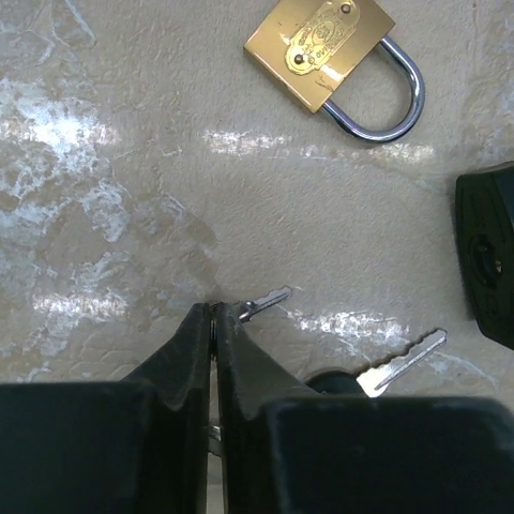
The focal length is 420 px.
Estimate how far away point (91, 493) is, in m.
0.029
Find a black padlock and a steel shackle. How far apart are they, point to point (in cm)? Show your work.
Black padlock: at (510, 252), depth ≈ 12.2 cm
Steel shackle: at (417, 90), depth ≈ 13.4 cm
Gap across the image ≈ 5.7 cm
Depth gap = 13.4 - 12.2 = 1.2 cm
Distance = √(gap across the image² + depth gap²) = √(5.7² + 1.2²) = 5.8 cm
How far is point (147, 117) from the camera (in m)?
0.145
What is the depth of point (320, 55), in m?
0.129
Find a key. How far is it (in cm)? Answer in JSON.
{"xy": [338, 378], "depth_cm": 15.3}
